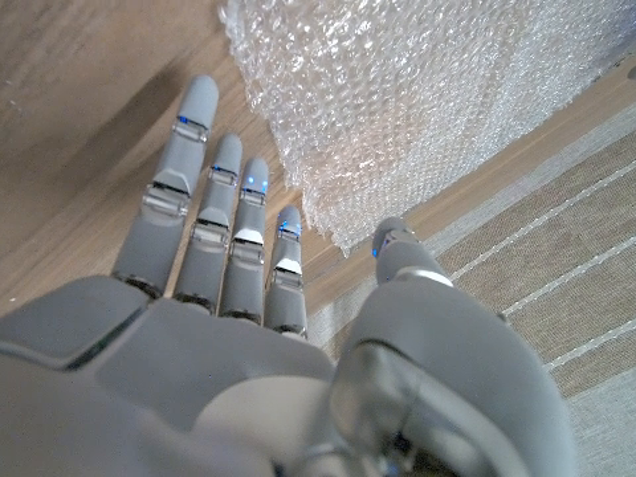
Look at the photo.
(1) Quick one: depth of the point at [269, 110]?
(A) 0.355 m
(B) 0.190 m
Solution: (B)
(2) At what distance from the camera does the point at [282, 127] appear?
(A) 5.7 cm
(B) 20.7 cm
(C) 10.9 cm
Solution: (B)
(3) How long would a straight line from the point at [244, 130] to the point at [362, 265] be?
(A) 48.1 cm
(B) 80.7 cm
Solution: (A)
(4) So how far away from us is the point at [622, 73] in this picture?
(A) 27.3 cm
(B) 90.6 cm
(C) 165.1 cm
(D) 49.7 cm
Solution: (D)
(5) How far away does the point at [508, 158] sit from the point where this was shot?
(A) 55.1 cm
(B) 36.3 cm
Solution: (A)
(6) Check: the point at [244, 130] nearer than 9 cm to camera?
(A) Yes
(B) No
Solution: (B)
